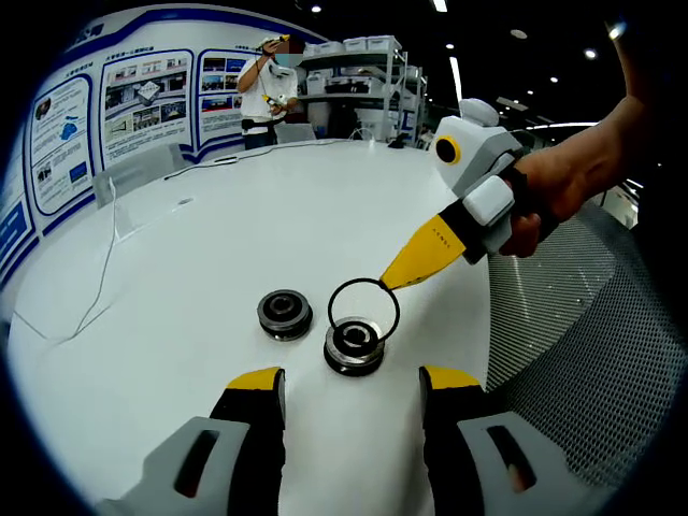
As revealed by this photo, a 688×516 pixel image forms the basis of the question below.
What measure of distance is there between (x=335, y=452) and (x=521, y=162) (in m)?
0.241

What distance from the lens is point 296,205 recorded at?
0.386m

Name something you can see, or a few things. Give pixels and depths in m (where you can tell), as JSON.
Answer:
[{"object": "white table", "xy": [216, 215], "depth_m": 0.350}, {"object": "thin black rubber ring", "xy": [330, 306]}]

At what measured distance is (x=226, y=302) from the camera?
0.192 meters

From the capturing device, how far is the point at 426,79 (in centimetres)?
277.2

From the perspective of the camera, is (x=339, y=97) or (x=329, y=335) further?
(x=339, y=97)

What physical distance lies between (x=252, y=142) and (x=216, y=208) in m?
1.323

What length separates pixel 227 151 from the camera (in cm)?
203.1

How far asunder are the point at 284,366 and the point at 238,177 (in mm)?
593

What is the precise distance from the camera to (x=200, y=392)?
0.117 m

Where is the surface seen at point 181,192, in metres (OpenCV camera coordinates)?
(-0.463, -0.195, 0.476)

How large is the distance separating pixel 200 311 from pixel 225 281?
0.047 metres

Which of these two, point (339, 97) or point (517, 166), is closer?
point (517, 166)

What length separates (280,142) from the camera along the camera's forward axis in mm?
1373

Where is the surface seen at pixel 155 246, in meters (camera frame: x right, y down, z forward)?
(-0.306, -0.028, 0.260)

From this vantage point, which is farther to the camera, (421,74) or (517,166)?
(421,74)

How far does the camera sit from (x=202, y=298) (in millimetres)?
192

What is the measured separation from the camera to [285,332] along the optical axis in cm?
16.0
